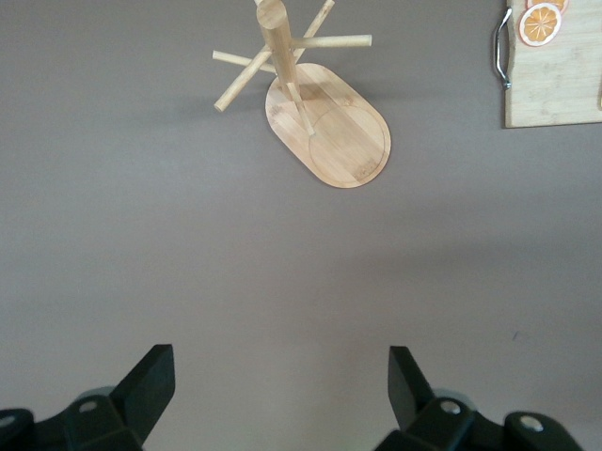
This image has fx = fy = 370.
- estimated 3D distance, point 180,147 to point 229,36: 0.192 m
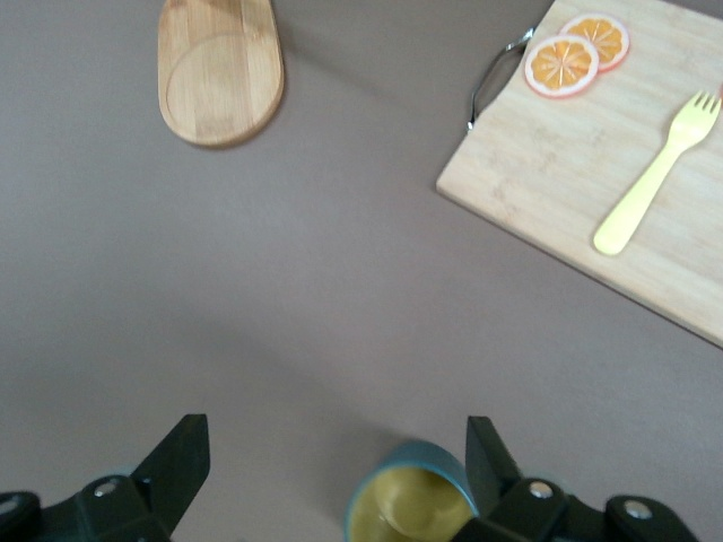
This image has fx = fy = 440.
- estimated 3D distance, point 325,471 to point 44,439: 0.281 m
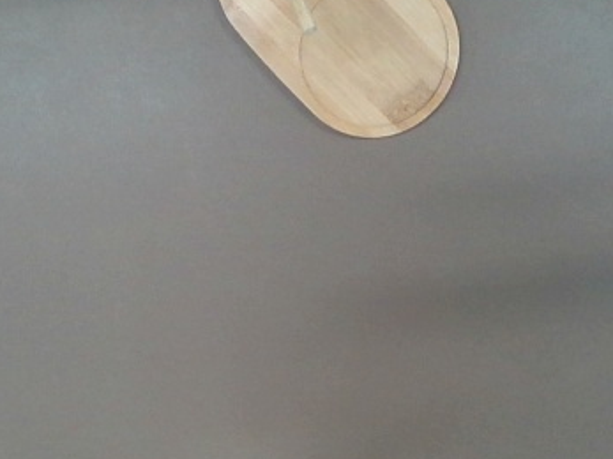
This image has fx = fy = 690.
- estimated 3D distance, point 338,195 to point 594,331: 0.259 m
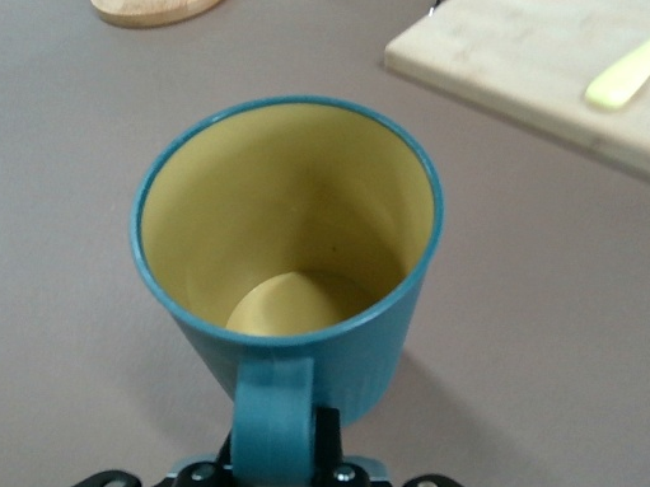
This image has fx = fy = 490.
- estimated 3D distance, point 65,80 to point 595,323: 0.411 m
